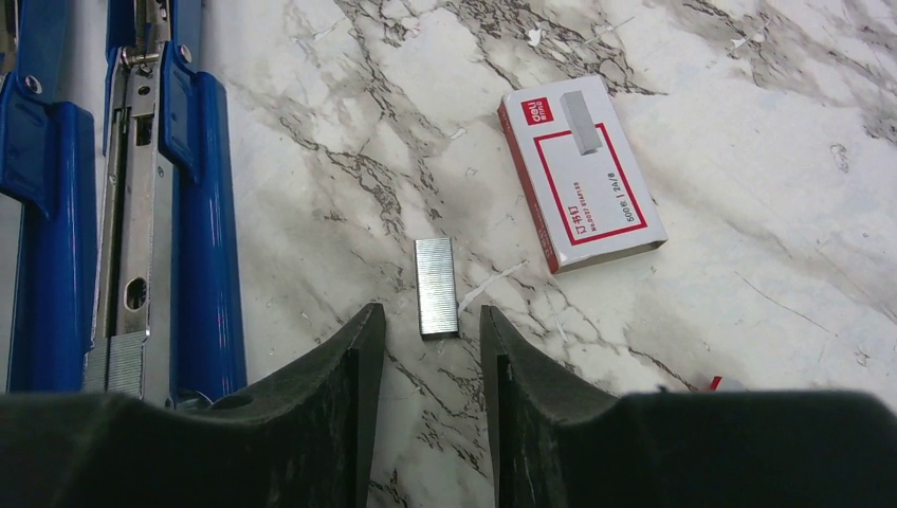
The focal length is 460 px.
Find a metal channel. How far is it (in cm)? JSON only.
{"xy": [163, 254], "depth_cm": 13.6}
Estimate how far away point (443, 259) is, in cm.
16.0
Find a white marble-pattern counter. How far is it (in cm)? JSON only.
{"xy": [740, 350], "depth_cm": 15.2}
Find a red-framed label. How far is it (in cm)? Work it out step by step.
Position in the image: (581, 173)
Edge pixels: (553, 195), (624, 170)
Size in pixels = sqrt((624 - 553)^2 + (195 - 170)^2) = 75 px
Real size: about 2.7 cm
Distance from the camera = focal length * real size / size in pixels = 460 * 2.7 / 75 = 16.6 cm
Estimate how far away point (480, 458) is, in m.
0.141
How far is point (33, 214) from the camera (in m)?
0.149
